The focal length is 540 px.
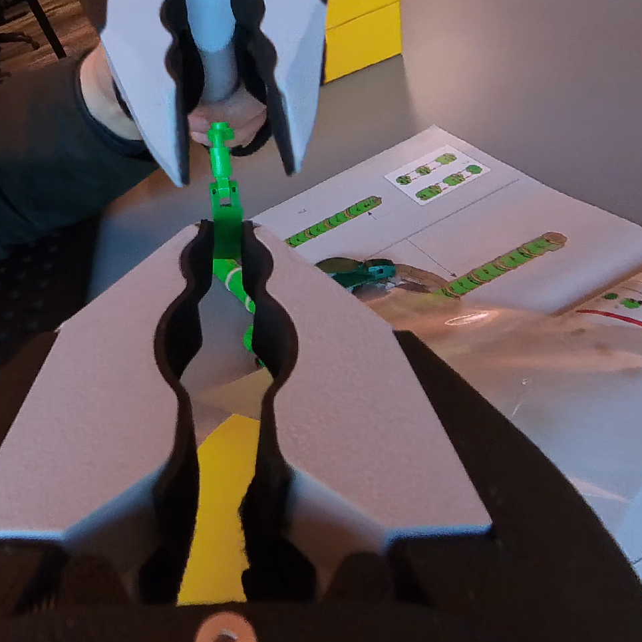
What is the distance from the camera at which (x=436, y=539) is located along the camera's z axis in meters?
0.069

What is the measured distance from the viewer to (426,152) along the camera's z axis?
15.64 inches

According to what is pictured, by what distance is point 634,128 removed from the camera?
36.0cm

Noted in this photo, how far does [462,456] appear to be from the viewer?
0.259 feet

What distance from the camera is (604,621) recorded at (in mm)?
64

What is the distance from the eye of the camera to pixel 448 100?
1.429 ft

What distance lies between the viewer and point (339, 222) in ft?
1.199

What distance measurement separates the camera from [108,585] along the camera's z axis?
2.28 inches

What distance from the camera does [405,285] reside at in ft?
1.032
